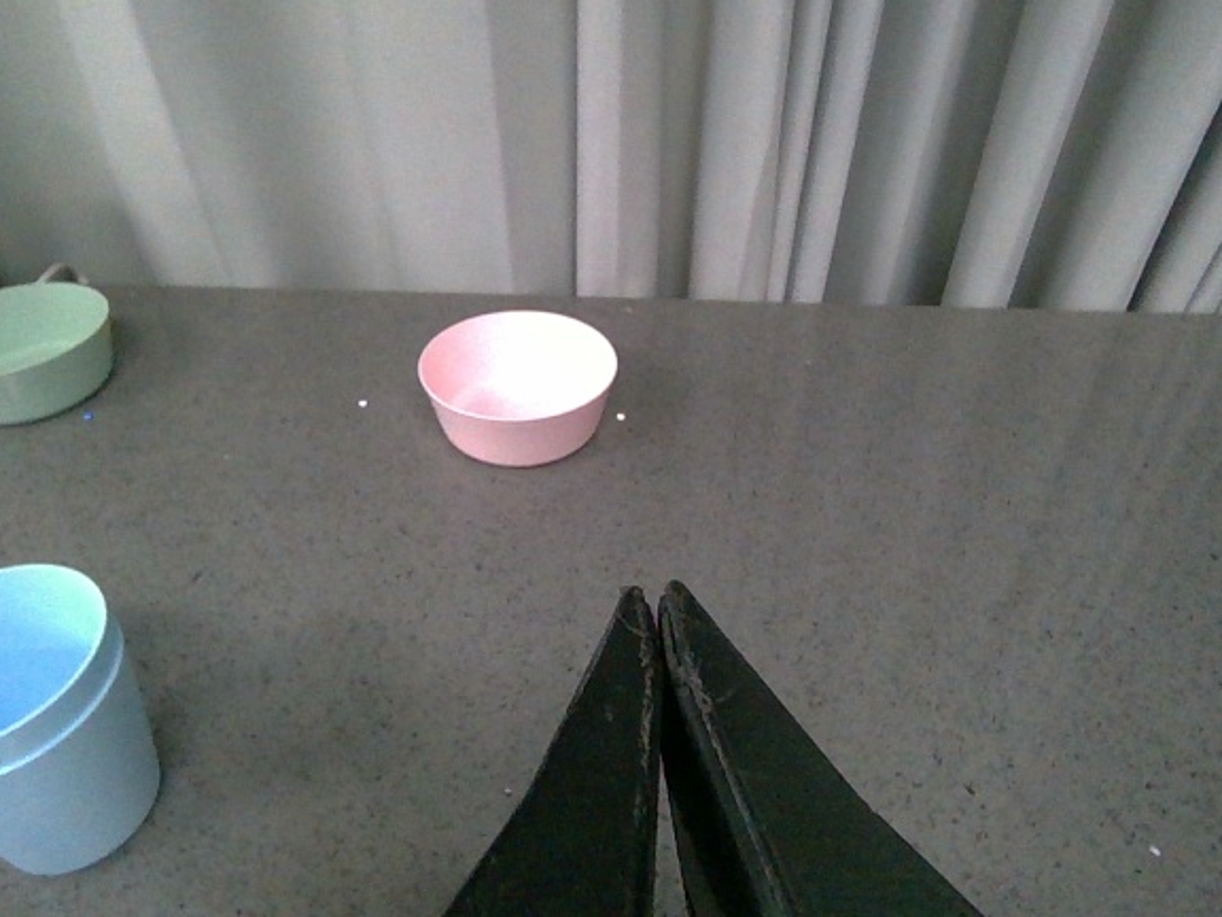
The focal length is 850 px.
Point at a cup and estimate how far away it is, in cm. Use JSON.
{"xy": [28, 748], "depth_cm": 26.4}
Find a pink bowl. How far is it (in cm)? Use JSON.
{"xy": [514, 381], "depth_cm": 57.0}
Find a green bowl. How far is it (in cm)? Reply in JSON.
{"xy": [28, 370], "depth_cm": 52.0}
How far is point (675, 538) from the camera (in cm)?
45.8
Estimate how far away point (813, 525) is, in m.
0.467
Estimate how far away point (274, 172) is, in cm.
65.2
